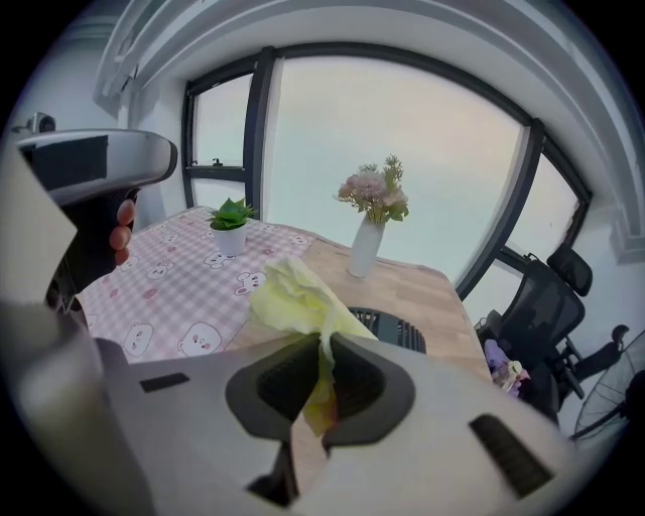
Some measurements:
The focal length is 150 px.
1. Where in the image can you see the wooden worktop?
(424, 286)
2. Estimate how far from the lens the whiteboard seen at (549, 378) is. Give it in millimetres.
I'd need a view that shows the whiteboard, and this one doesn't.
